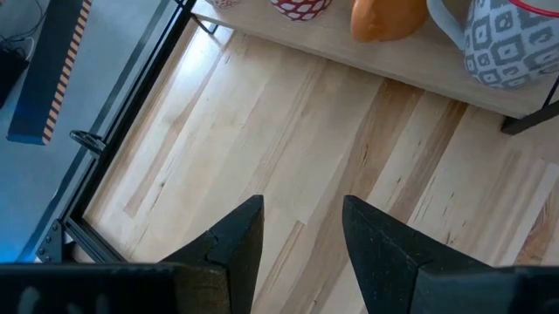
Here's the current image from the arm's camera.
### Estimate the distance between the camera and the wooden board seen at [417, 60].
about 26.5 cm

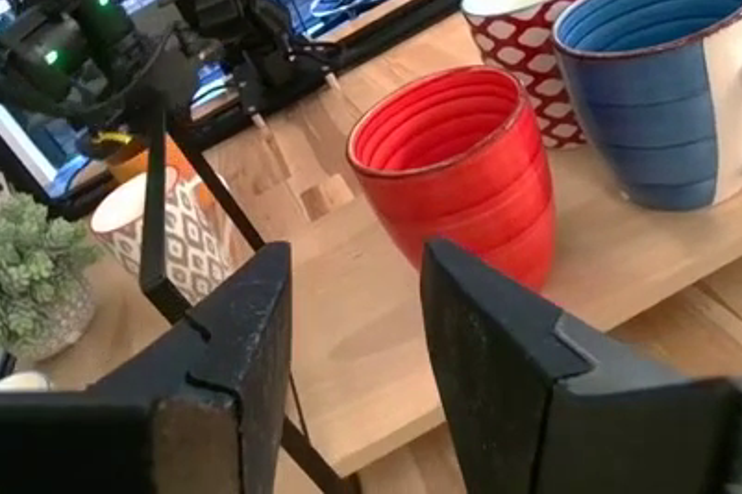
### Estimate the distance between the camera and the blue-rimmed mug seen at [672, 61].
about 24.5 cm

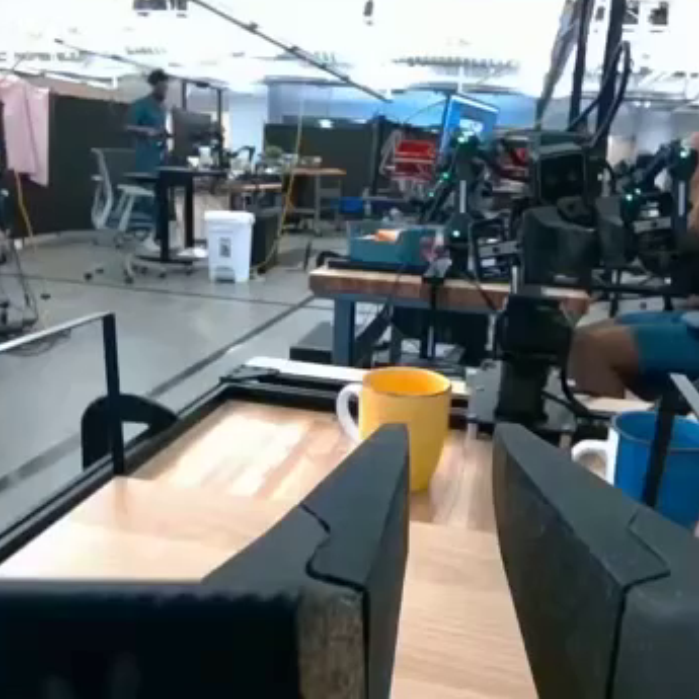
### Estimate the distance between the camera and the blue mug seen at [693, 452].
about 49.7 cm

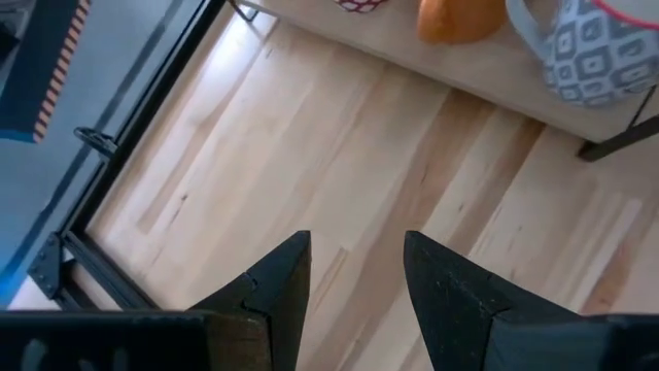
### Estimate the distance between the camera and the wooden board seen at [490, 67].
about 27.2 cm

